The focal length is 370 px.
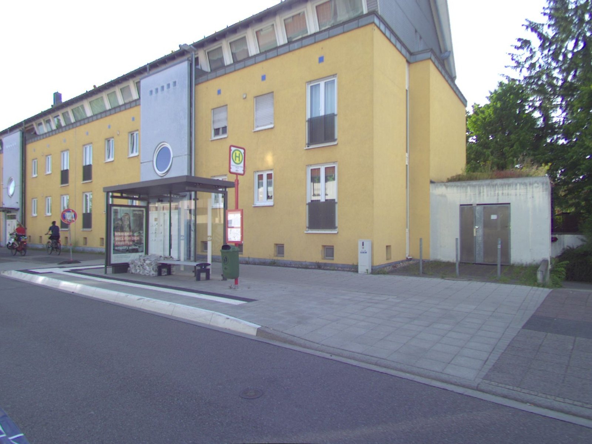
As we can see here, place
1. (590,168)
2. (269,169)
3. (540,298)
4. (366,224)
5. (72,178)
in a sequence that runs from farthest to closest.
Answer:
1. (72,178)
2. (590,168)
3. (269,169)
4. (366,224)
5. (540,298)

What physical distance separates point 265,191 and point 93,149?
43.4 ft

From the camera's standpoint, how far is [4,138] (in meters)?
28.0

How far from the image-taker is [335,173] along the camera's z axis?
1200 cm

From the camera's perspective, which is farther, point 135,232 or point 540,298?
point 135,232

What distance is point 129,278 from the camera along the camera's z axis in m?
10.2

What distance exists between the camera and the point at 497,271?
1138 cm

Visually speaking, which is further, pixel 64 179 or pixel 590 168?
pixel 64 179

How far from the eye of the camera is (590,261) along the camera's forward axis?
1995cm

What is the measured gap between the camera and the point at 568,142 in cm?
2414

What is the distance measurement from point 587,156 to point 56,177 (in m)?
32.0

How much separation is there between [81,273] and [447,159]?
47.9 ft

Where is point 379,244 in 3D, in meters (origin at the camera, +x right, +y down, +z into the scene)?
(2.53, 0.67, 11.40)

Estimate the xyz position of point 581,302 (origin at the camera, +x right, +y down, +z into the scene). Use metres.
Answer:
(5.05, 1.38, 6.80)

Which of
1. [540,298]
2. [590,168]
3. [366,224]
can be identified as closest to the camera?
[540,298]

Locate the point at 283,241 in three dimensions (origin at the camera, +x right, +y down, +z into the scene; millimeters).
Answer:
(-447, 655, 13056)

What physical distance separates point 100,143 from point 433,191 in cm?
1773

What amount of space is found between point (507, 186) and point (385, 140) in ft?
14.0

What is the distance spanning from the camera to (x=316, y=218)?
485 inches

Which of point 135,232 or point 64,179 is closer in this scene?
point 135,232

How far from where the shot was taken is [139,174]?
1823cm

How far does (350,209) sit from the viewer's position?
456 inches

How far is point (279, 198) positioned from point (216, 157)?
146 inches
